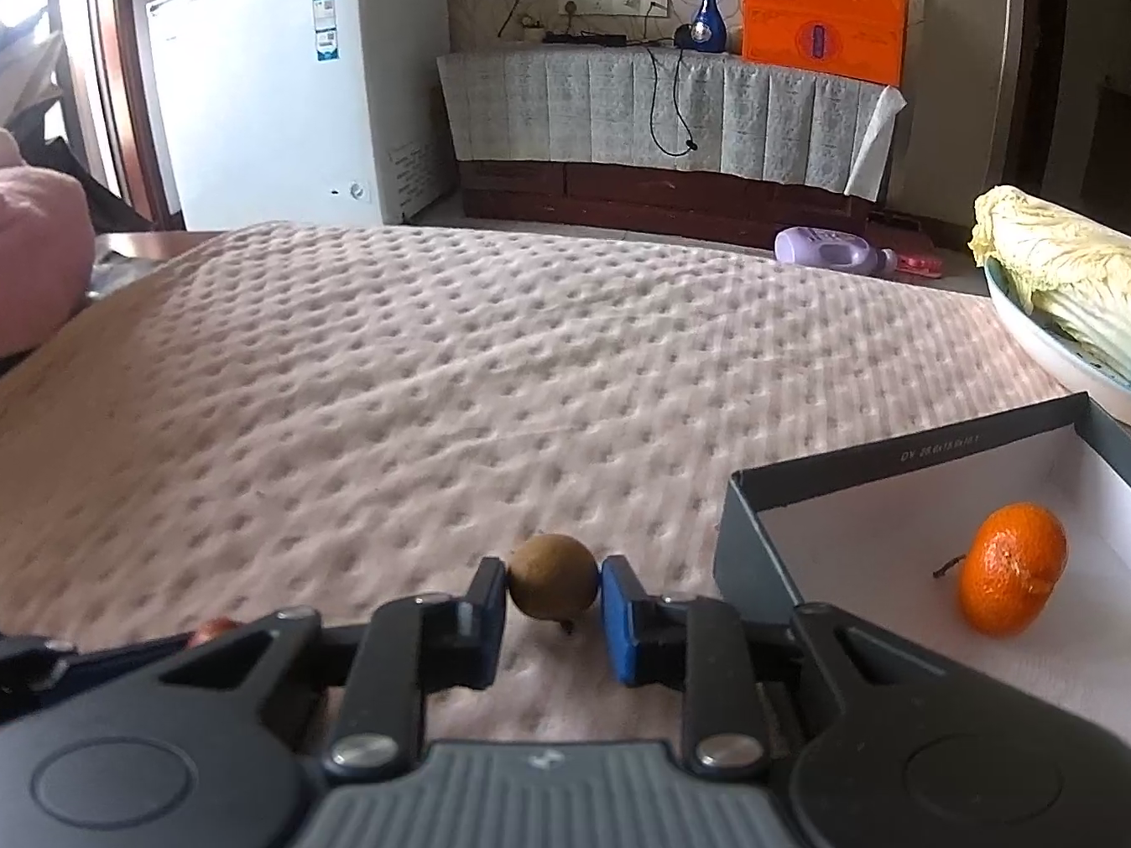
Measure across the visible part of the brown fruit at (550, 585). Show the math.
Real size ~ 2.2 cm
Edge pixels: (539, 619), (567, 535)
Apparent size = sqrt((567 - 539)**2 + (619 - 535)**2) = 89 px
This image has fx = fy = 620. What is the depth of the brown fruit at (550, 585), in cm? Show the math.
Depth = focal length * real size / apparent size = 620 * 2.2 / 89 = 15.3 cm
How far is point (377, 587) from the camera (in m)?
0.184
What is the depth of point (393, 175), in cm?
162.3
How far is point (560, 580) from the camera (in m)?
0.141
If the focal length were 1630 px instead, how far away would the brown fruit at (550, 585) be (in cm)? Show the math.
Depth = focal length * real size / apparent size = 1630 * 2.2 / 89 = 40.3 cm
